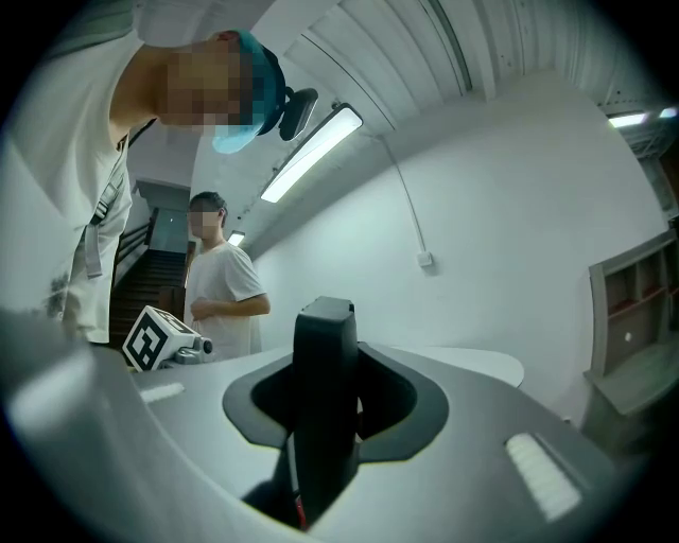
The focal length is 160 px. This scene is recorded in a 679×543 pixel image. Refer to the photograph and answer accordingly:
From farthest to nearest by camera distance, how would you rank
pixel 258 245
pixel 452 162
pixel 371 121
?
pixel 258 245 → pixel 371 121 → pixel 452 162

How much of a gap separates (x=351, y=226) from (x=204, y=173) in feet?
5.69

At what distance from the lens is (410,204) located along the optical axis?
3.746ft

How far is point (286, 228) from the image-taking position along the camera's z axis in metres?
2.48

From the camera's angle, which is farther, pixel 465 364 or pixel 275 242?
pixel 275 242

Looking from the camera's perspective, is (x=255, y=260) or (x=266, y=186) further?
(x=255, y=260)

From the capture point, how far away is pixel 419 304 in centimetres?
105.8

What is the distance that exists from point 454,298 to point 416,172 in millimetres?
986

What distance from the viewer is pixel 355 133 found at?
1279 millimetres

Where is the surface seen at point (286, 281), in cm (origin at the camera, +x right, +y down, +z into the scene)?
(-81.7, 23.0, 238.1)

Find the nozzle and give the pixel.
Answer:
(323, 391)

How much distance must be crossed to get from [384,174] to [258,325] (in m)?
3.71

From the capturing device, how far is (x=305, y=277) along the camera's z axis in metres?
2.05

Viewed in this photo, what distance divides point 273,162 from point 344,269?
4.626 ft

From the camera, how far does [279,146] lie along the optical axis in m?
1.32

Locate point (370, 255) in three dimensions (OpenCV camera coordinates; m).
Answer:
(0.263, -0.100, 1.378)

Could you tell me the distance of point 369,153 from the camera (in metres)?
1.42

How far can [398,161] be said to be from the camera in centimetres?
121.1
